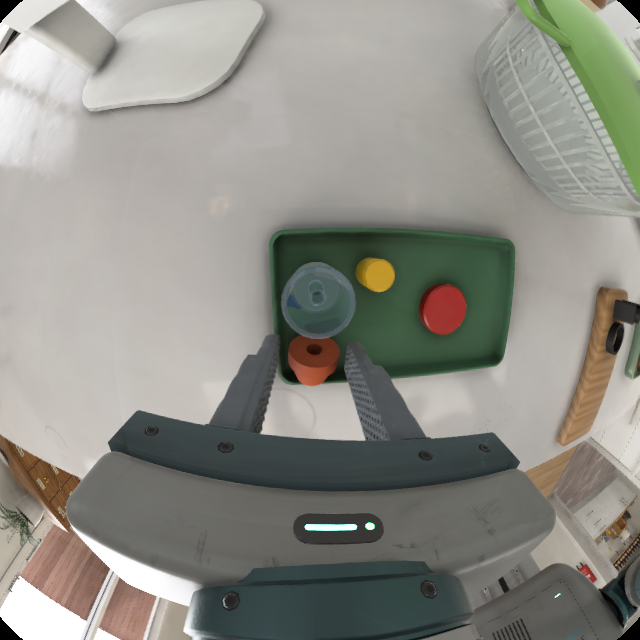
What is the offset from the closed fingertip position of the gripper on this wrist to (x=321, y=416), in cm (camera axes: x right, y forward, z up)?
(0.7, 4.6, -7.1)

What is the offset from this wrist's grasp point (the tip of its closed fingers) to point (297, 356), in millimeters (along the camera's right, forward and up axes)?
(-11, -10, -2)

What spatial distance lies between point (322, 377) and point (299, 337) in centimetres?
3.9

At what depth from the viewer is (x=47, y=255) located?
193 millimetres

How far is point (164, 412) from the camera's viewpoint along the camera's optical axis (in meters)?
0.247

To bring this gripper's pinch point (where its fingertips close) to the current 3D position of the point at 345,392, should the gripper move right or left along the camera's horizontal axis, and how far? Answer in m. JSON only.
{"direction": "right", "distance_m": 0.030}

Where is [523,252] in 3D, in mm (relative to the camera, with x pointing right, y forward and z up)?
(220, 218, 73)

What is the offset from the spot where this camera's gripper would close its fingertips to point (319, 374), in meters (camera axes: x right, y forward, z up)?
(0.005, -0.012, -0.015)

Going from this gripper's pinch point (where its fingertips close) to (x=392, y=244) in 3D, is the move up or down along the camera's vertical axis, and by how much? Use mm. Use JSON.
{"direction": "up", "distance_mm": 89}

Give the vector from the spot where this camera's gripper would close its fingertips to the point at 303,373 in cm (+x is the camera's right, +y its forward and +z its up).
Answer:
(-0.7, -1.2, -1.5)

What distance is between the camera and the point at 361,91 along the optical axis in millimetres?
176

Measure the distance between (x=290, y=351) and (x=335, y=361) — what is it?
0.116 ft

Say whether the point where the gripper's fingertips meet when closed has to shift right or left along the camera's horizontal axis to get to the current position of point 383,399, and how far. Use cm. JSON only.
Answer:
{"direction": "right", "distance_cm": 3.6}

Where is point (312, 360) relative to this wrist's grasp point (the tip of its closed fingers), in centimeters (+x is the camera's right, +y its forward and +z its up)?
(0.0, -1.1, -0.5)

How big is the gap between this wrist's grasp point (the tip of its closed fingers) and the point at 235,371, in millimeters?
83

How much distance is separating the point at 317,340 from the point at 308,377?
0.033m

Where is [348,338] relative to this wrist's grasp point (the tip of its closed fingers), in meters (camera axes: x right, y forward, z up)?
(0.031, 0.021, 0.010)

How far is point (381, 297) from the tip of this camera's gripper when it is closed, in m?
0.075

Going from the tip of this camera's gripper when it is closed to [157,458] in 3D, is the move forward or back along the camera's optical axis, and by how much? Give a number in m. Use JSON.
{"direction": "back", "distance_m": 0.154}

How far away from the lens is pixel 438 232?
19.5 cm
